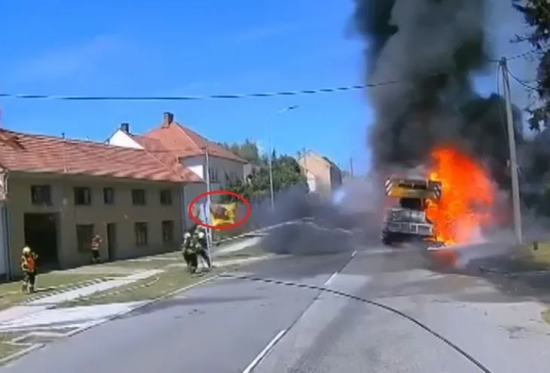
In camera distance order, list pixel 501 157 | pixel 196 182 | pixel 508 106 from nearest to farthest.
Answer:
pixel 508 106 < pixel 501 157 < pixel 196 182

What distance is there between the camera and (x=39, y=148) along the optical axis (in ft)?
115

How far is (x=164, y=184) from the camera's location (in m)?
44.3

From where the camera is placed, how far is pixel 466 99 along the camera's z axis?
113ft

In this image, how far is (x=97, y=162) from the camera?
3847 centimetres

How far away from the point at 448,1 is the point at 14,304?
21.0 metres

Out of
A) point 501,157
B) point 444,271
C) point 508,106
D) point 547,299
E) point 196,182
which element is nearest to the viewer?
point 547,299

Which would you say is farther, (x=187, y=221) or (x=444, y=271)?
(x=187, y=221)

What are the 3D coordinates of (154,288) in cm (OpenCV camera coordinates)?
(-347, 293, 2162)

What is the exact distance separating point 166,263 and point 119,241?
608 cm

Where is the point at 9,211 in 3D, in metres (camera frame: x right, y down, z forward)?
(-10.66, 1.00, 30.09)

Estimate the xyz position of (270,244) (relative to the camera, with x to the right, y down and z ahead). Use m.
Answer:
(-0.22, 3.09, 39.88)

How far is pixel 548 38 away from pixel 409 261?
9.42 meters

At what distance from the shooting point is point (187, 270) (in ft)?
88.9

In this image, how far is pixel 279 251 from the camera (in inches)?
1485

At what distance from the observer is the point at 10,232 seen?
29.8 meters

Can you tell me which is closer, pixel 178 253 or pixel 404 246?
pixel 404 246

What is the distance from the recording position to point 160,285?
875 inches

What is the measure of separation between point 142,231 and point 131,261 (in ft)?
17.3

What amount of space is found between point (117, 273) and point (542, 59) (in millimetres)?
16897

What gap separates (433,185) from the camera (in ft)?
110

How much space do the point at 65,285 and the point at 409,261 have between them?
11649mm

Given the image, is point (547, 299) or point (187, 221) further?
point (187, 221)
